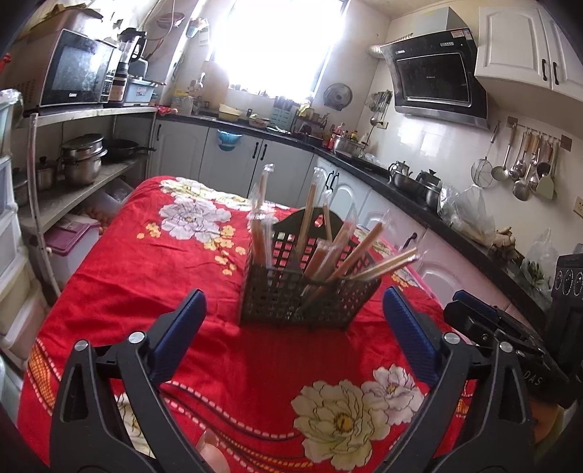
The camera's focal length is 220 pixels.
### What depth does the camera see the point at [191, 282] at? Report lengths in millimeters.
Approximately 314 mm

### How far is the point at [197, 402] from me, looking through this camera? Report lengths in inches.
Approximately 7 in

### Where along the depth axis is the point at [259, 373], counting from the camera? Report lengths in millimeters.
Approximately 224 mm

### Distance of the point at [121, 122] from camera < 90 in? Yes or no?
Yes

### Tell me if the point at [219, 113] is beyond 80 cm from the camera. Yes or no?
Yes

